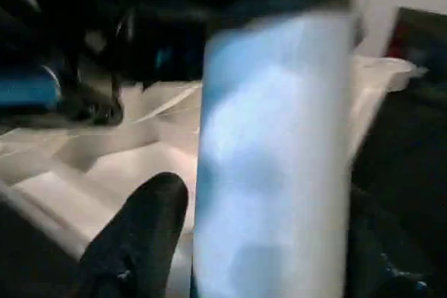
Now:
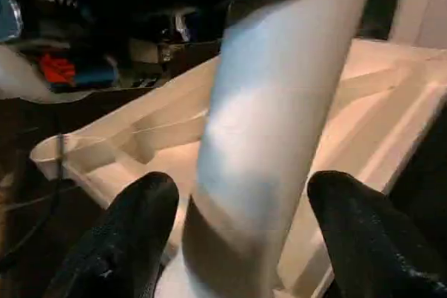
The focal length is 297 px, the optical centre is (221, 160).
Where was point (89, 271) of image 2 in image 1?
on the gripper
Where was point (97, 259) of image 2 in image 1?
on the gripper
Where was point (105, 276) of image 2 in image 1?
on the gripper
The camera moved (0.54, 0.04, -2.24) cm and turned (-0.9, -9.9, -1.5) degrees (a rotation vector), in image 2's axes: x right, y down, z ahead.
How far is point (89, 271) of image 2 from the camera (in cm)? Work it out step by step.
Same point in image 1: it moves with the camera, so can't triangulate
Estimated depth ~ 5.9 cm
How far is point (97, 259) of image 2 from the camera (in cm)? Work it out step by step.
Same point in image 1: it moves with the camera, so can't triangulate
Estimated depth ~ 6.2 cm
